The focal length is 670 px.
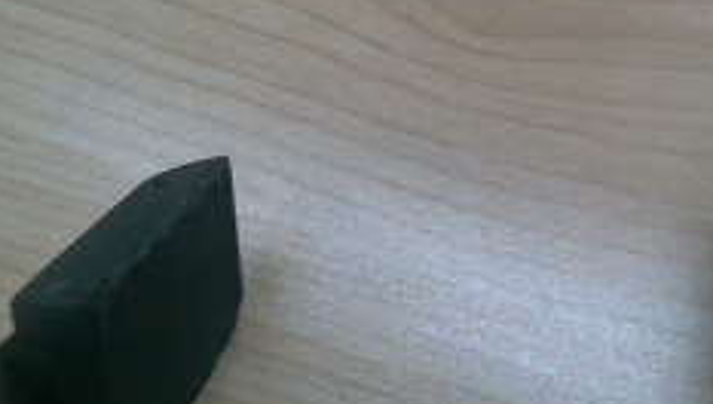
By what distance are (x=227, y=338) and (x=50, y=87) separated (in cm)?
6.2

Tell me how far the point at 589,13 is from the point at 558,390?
0.231 ft

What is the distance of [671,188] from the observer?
10.5 cm

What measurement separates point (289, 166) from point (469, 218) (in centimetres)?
3.2

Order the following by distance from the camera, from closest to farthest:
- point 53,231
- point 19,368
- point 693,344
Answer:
point 19,368, point 693,344, point 53,231

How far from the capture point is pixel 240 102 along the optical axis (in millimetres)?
122

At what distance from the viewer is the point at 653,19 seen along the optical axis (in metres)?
0.12

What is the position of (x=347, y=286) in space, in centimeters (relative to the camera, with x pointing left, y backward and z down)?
(0.1, -10.5, 1.3)

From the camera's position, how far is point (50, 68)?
0.428 feet

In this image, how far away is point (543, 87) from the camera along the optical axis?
0.380 ft

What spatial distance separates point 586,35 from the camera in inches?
4.70

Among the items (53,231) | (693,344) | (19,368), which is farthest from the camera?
(53,231)

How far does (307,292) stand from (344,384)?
0.050 ft

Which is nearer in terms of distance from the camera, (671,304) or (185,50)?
(671,304)

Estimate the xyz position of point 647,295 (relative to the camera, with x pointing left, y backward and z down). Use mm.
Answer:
(-45, -98, 14)

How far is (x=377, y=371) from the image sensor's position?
0.326 feet

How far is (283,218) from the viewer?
111mm

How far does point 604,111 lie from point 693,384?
47mm

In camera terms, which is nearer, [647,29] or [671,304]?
[671,304]

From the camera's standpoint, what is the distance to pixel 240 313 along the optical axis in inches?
4.15

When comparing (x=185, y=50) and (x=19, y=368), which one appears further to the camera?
(x=185, y=50)

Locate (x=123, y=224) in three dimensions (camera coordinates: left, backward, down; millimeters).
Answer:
(25, -76, 2)

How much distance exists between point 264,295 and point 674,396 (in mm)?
63
